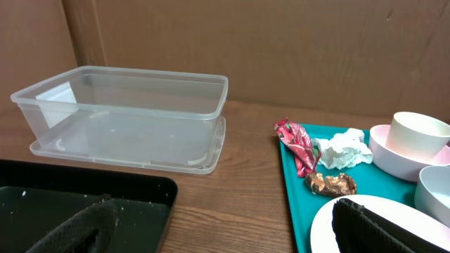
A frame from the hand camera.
To separate the red wrapper from the gripper, is it good advice to move the red wrapper toward the camera image's left?
No

Suppose the red wrapper were carried across to the other side of the gripper. Would the gripper then be to the left of it, as the camera sees it?
No

If you guide a person facing the camera toward the black tray at (x=47, y=192) by clock directions, with 12 straight ahead, is it closer to 3 o'clock or 9 o'clock?
3 o'clock

